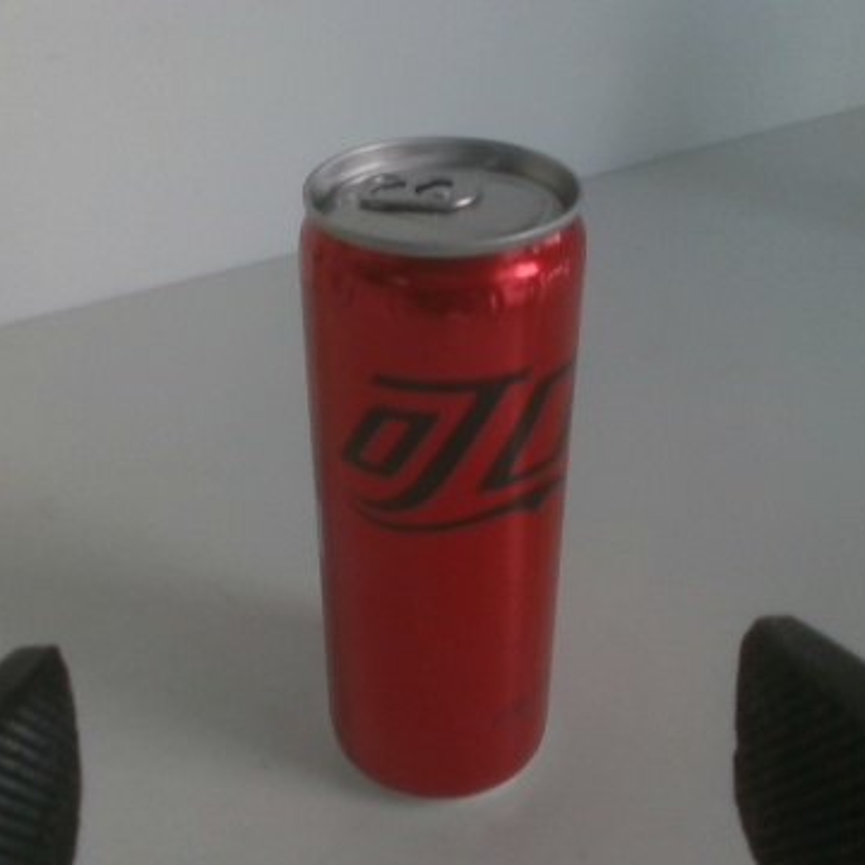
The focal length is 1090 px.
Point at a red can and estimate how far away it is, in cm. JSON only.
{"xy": [440, 239], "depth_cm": 18.2}
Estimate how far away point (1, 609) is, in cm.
33.4
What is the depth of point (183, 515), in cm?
37.1
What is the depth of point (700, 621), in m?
0.32
